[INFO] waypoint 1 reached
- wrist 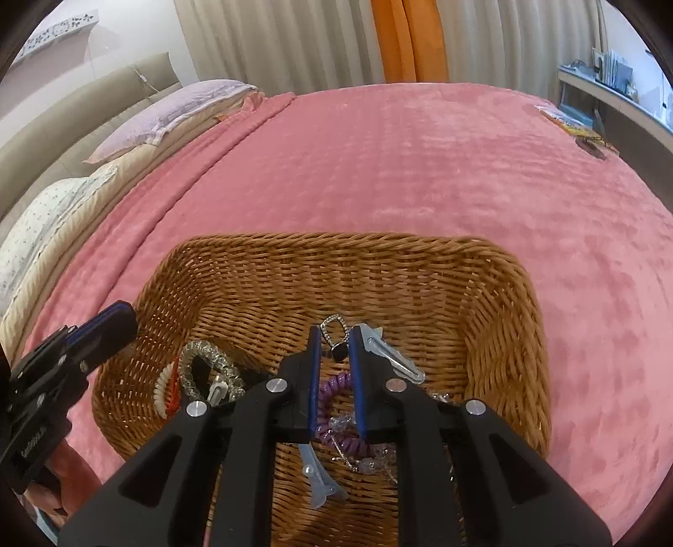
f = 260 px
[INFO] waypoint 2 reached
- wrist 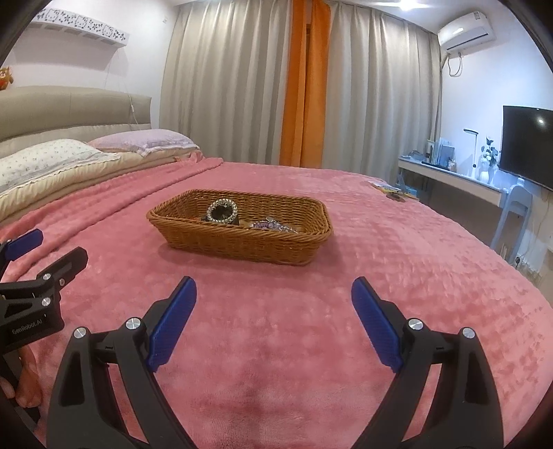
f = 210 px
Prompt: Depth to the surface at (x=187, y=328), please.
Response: 18.1 centimetres.

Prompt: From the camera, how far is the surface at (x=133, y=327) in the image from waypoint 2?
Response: 6.3 centimetres.

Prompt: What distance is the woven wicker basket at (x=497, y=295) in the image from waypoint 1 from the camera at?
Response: 13.2 centimetres.

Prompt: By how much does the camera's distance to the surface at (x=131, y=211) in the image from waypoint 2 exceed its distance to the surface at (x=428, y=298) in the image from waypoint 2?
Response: 22.7 centimetres.

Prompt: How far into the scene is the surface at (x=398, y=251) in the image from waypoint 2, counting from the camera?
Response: 36.6 centimetres.

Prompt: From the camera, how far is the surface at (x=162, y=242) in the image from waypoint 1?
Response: 34.9 centimetres.

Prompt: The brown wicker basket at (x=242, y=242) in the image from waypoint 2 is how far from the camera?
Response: 29.2 centimetres.

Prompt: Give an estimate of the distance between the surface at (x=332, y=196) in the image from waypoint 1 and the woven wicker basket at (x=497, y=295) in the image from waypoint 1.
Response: 23.8 centimetres.

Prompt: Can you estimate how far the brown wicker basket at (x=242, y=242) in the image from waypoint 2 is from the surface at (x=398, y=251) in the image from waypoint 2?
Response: 29.8 centimetres.

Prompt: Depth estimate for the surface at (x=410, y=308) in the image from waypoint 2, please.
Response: 21.7 centimetres.

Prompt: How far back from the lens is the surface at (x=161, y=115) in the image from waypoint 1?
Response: 59.1 centimetres.

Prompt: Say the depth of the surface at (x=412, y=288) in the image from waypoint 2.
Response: 25.6 centimetres.

